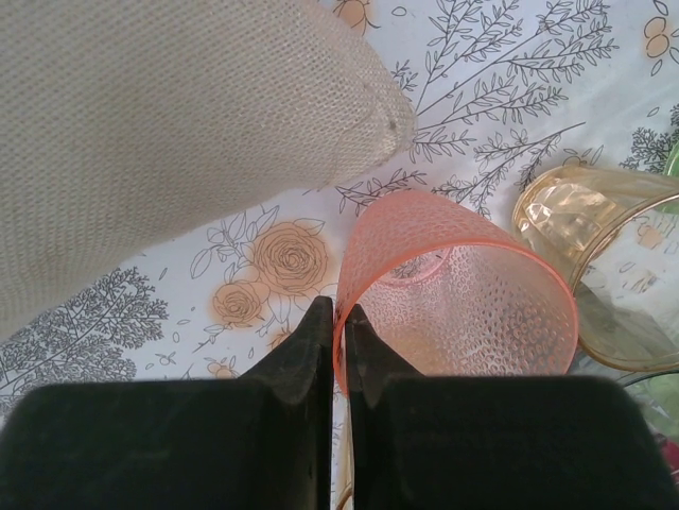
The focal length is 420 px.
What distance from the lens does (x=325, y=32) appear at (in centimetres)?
10.6

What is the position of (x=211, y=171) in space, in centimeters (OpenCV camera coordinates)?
(-3.3, -2.2, 11.0)

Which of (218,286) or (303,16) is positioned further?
(218,286)

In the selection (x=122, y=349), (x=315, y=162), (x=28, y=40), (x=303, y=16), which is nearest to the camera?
(x=28, y=40)

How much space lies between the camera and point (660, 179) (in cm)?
14.5

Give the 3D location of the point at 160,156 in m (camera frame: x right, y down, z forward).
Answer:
(-0.042, -0.024, 0.100)

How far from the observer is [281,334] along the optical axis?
0.806 ft

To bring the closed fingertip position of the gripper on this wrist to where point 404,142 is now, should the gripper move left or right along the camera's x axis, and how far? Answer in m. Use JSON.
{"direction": "right", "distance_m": 0.021}

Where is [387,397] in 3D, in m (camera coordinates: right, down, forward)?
(0.005, 0.014, 0.040)

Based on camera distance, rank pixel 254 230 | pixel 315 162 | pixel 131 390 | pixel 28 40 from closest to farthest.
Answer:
pixel 131 390 → pixel 28 40 → pixel 315 162 → pixel 254 230

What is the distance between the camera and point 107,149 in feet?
0.308

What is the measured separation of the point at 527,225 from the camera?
20.1 centimetres

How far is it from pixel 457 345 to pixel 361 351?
0.093 m

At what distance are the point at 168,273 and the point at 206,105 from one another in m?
0.152

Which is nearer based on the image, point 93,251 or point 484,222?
point 93,251

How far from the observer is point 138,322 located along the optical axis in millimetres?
241

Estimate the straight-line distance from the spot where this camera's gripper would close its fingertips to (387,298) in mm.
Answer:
87

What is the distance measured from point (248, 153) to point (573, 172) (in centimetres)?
16.0

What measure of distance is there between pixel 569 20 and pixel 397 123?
0.114 meters

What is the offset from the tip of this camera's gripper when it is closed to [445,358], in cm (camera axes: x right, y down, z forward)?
(4.4, 2.4, 2.3)

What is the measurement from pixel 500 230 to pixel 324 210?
0.100m

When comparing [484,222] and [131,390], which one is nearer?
[131,390]

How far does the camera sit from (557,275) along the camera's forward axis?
0.127 m

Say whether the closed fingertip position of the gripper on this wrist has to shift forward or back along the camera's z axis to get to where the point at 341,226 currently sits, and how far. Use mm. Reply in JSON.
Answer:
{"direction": "forward", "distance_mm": 68}

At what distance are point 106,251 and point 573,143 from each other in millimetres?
206

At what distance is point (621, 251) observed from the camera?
0.737ft

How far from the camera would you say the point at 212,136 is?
0.335 ft
